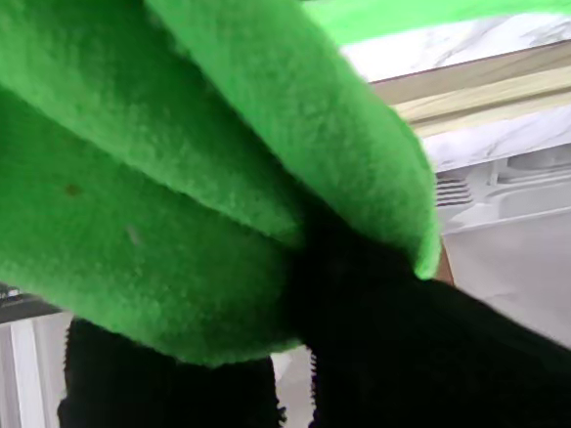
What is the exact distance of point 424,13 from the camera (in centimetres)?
23.2

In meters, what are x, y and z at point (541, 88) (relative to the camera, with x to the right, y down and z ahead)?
(0.153, -0.075, 0.343)

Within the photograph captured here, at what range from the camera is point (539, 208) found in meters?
0.650

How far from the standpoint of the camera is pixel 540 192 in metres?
0.654

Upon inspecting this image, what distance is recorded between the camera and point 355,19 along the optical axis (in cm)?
21.8

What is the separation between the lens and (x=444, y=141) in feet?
1.516

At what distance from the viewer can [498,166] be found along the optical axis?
0.632 meters

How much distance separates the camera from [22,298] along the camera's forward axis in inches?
20.40

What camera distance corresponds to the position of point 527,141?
1.818 feet

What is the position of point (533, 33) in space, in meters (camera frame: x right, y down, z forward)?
(0.125, -0.092, 0.291)

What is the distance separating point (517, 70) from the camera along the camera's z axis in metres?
0.310
